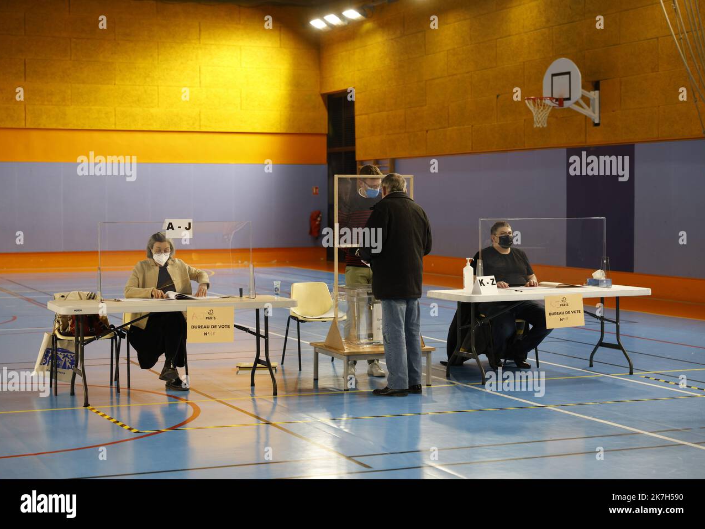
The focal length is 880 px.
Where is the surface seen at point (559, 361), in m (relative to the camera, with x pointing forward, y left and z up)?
(9.06, -2.12, -1.00)

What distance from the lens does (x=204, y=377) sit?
8241 mm

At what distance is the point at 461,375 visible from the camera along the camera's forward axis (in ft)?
27.2

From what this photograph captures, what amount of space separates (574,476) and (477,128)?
47.1ft

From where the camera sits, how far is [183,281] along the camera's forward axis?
7.73 m

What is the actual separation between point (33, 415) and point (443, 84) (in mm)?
14706

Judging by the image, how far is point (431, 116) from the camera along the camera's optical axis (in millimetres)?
20157

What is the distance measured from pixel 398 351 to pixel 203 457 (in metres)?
2.20

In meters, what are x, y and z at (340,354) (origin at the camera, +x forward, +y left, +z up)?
(7.59, 0.10, -0.77)

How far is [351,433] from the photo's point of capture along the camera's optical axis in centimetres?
605

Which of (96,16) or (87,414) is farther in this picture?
(96,16)

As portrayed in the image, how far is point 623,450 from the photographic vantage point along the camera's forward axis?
220 inches

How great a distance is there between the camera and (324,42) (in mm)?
24718

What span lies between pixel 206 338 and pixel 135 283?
0.88 m

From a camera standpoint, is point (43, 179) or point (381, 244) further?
point (43, 179)

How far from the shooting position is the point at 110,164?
22762 mm

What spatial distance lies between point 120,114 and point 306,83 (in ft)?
17.6

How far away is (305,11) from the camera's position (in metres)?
24.7

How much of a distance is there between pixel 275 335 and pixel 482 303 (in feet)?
11.0

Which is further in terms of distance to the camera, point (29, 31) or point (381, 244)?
point (29, 31)

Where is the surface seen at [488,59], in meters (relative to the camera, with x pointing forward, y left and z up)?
(18.27, -2.81, 4.23)

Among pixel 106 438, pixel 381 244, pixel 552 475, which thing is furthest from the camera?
pixel 381 244

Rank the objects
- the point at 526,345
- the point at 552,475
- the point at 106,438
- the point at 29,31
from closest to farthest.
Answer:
the point at 552,475
the point at 106,438
the point at 526,345
the point at 29,31
